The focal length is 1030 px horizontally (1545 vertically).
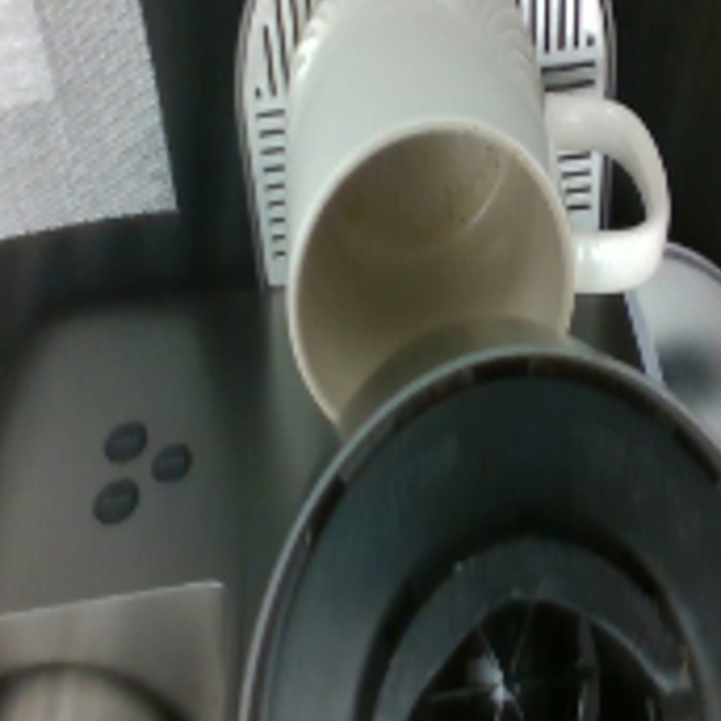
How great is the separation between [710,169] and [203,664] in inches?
10.16

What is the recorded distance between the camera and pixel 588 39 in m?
0.399

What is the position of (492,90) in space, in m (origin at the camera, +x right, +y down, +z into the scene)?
(0.043, -0.059, 0.332)

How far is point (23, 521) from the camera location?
385 mm

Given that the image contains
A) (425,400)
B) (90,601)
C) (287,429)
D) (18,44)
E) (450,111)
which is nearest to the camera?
(425,400)

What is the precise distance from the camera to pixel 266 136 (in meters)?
0.414

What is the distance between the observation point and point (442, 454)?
0.619 ft

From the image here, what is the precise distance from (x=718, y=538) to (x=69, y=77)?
0.320 meters

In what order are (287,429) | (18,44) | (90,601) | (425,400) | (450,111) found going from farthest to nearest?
(18,44) > (287,429) > (90,601) > (450,111) > (425,400)

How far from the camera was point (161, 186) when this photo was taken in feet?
1.467

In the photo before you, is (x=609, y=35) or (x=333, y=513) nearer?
(x=333, y=513)

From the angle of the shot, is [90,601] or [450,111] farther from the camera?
[90,601]

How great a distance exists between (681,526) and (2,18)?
1.066 ft

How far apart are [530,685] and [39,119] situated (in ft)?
1.007

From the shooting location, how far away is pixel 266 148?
1.367 ft

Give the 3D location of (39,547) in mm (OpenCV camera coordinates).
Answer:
(-115, 44, 377)

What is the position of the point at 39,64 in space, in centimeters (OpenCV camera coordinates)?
(-13.0, -8.0, 42.5)

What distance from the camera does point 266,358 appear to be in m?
0.422

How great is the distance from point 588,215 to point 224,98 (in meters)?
0.157

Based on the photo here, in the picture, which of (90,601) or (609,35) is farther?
(609,35)

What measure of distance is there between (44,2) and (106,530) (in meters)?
0.145

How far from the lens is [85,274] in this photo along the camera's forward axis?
46.4 cm

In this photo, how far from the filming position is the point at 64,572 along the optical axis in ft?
1.207
